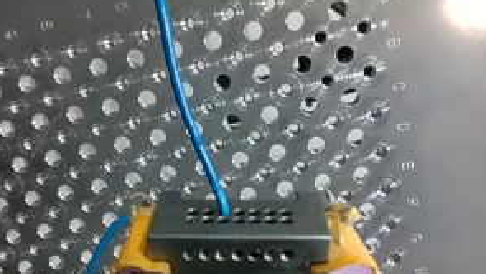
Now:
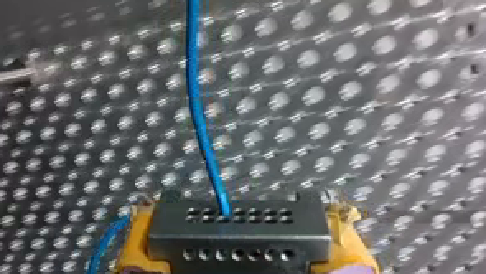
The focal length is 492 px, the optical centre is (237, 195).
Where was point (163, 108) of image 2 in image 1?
out of view
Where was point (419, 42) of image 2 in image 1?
[137, 103]
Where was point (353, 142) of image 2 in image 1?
[99, 202]
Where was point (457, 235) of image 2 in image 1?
out of view
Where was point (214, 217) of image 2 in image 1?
on the gripper
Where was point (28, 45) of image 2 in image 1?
out of view
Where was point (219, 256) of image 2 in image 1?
moved
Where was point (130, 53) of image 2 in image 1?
out of view
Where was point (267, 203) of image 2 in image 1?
on the gripper
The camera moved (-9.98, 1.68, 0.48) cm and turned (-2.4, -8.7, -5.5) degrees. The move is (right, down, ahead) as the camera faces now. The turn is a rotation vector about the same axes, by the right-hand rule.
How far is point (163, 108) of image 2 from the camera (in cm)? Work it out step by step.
Match in image 1: out of view, so can't triangulate
Estimated depth ≈ 30.4 cm
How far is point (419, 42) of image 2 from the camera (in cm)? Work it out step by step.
Match in image 1: (137, 103)
Lens distortion: small
Without the rotation = (137, 103) rotated by (2.4, 8.7, 5.5) degrees = (222, 78)
Disparity in x = 222 - 419 = -197 px
Pixels from centre = 222 - 237 = -15 px
Depth = (focal length * move right - pixels from centre * move ahead) / disparity = (492 * (-9.98) - (-15) * 0.48) / (-197) = (-4910.16 - (-7.2)) / (-197) = -4902.96 / (-197) = 24.9 cm
